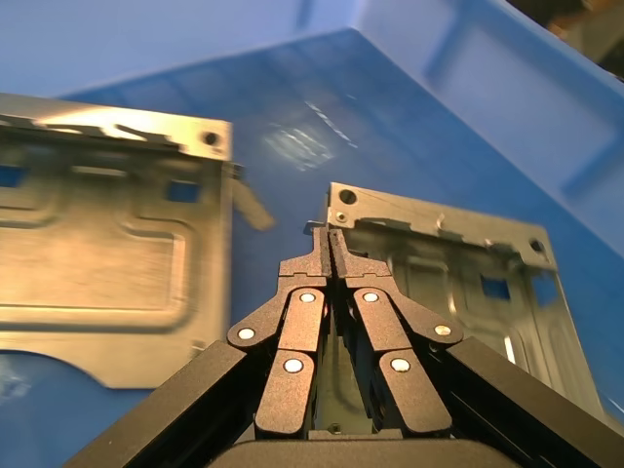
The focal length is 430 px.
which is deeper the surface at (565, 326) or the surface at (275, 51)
The surface at (275, 51).
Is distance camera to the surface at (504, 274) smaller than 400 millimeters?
Yes.
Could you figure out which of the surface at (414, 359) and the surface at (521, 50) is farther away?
The surface at (521, 50).
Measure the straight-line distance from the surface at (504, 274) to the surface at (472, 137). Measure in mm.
About 124 millimeters.
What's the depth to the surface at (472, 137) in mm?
About 291 millimeters.
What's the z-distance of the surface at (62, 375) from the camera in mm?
About 144 millimeters.
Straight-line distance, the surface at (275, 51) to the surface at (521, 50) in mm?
About 155 millimeters.
